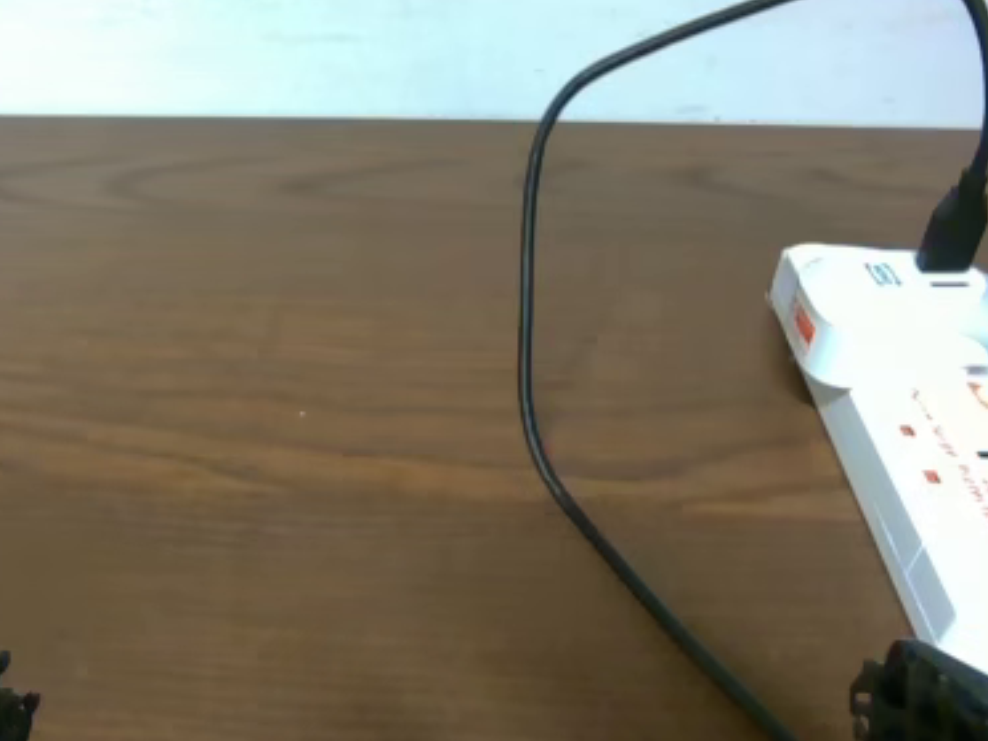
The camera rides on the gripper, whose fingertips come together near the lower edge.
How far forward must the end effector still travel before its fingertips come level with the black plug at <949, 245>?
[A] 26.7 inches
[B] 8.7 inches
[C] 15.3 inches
[B] 8.7 inches

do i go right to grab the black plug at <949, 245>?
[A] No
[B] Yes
[B] Yes

